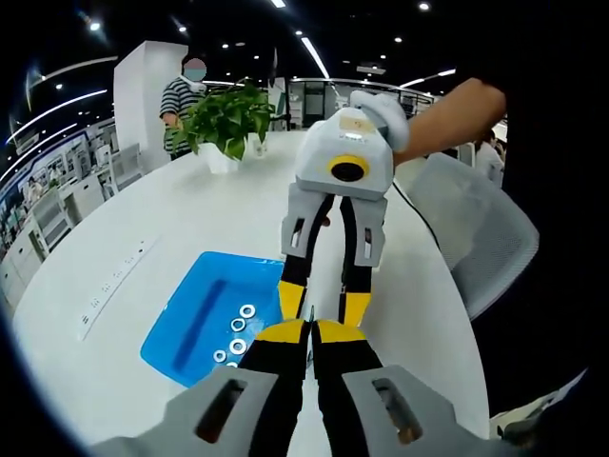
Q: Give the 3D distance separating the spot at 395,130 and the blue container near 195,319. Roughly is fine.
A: About 29 cm, straight-line.
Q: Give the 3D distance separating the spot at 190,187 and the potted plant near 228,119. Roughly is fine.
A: About 26 cm, straight-line.
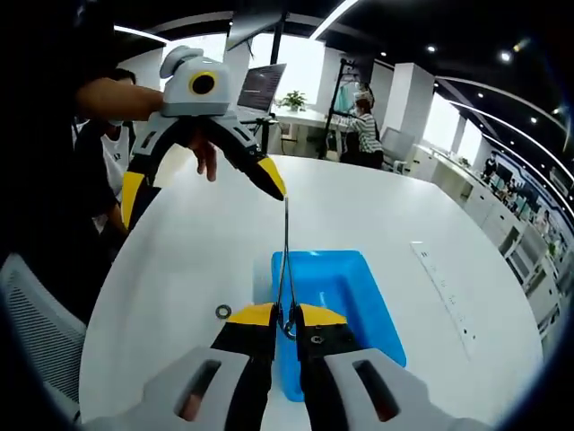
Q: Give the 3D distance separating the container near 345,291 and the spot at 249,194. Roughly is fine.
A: About 29 cm, straight-line.
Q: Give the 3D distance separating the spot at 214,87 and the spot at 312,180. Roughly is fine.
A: About 41 cm, straight-line.
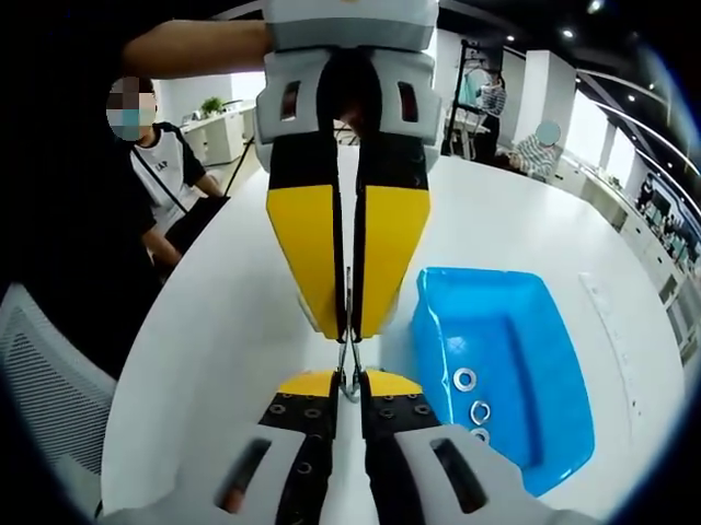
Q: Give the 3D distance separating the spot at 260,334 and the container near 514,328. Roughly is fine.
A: About 23 cm, straight-line.
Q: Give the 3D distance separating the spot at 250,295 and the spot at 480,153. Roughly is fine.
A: About 234 cm, straight-line.
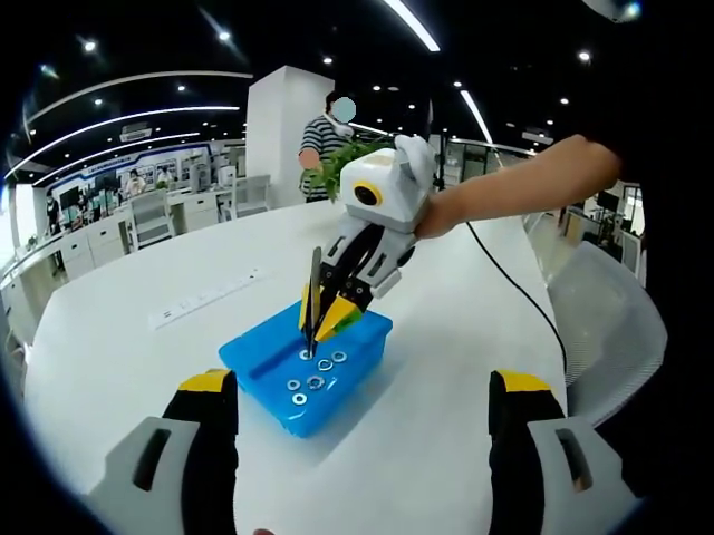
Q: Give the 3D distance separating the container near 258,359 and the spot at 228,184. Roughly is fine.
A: About 319 cm, straight-line.
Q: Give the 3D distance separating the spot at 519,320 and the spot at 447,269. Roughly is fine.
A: About 23 cm, straight-line.
